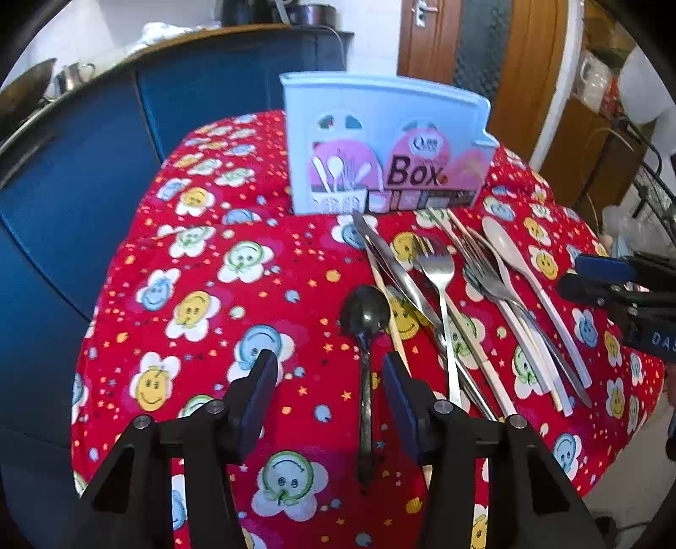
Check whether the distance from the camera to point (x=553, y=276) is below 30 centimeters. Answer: yes
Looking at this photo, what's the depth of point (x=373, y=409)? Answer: 0.125 meters
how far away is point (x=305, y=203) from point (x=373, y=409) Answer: 0.161 meters
